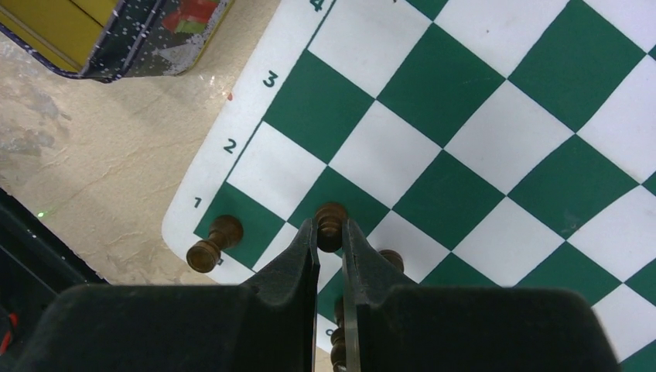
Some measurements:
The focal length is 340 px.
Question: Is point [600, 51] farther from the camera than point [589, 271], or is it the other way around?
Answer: point [589, 271]

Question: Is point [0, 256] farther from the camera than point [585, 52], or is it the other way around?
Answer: point [0, 256]

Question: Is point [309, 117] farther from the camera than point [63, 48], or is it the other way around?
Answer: point [309, 117]

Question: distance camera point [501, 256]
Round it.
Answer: around 0.16 m

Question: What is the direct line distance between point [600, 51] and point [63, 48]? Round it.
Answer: around 0.20 m

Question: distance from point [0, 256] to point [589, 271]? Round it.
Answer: around 0.32 m

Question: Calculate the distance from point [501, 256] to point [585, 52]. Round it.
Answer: around 0.09 m

